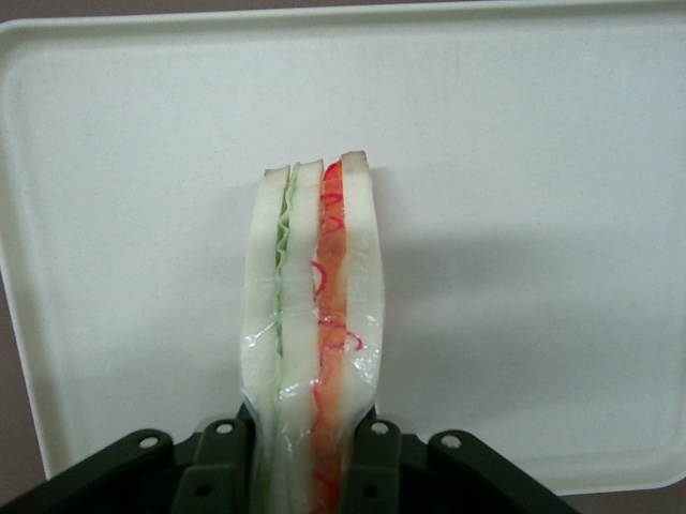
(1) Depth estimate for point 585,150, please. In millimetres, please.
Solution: 217
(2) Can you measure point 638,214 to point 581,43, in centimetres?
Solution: 9.5
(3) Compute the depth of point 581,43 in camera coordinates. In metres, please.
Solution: 0.206
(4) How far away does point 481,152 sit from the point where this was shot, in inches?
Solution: 8.4
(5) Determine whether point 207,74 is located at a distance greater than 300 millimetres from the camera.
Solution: no
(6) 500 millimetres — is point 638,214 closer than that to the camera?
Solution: yes
